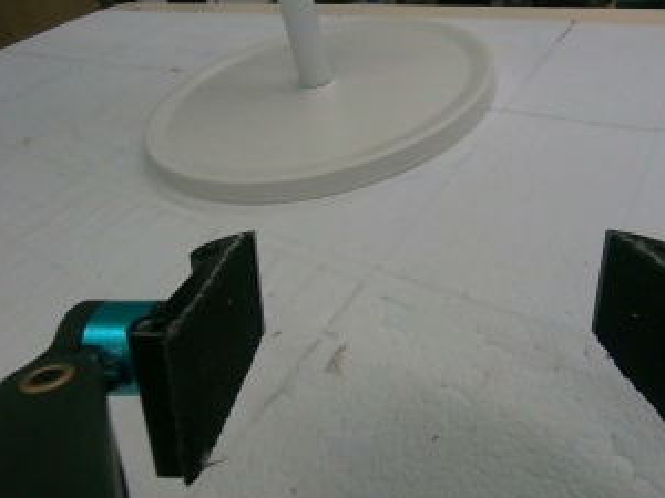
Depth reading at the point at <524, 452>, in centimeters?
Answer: 11.7 cm
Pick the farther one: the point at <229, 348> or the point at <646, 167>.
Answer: The point at <646, 167>
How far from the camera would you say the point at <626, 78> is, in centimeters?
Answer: 24.4 cm
